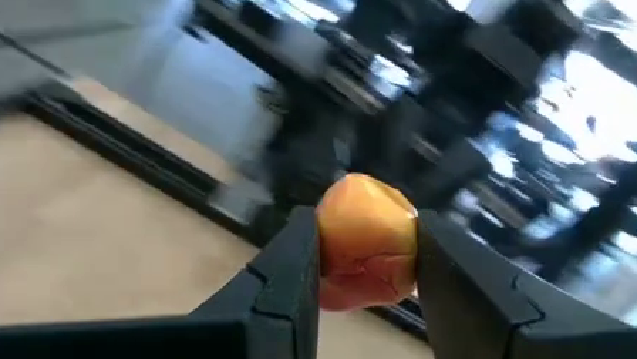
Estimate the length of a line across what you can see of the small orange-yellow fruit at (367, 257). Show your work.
Actual span ≈ 3.0 cm
Edges: (364, 175), (370, 306)
Span in pixels = √((370 - 364)² + (306 - 175)²) = 131 px
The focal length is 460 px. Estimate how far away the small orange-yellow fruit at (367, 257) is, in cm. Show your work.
Distance = focal length × actual span / span in pixels = 460 × 3.0 / 131 = 10.5 cm
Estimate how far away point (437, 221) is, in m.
0.099
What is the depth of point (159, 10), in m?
4.343
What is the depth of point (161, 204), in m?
0.604
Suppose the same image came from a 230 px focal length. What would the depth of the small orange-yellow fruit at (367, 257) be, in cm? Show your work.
Distance = focal length × actual span / span in pixels = 230 × 3.0 / 131 = 5.3 cm
